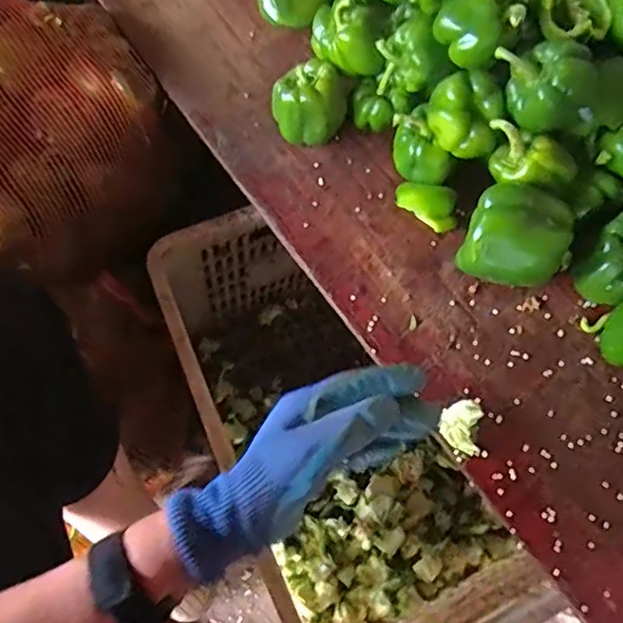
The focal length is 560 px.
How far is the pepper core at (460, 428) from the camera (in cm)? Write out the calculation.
Opposite edges: (462, 399), (463, 458)
True span ≈ 5.3 cm
Apparent span = √((463 - 462)² + (458 - 399)²) = 59 px
Depth = focal length · true span / apparent span = 560 · 5.3 / 59 = 50.3 cm
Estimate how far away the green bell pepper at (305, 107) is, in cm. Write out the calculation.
Opposite edges: (310, 57), (310, 146)
True span ≈ 9.6 cm
Apparent span = 146 - 57 = 89 px
Depth = focal length · true span / apparent span = 560 · 9.6 / 89 = 60.4 cm
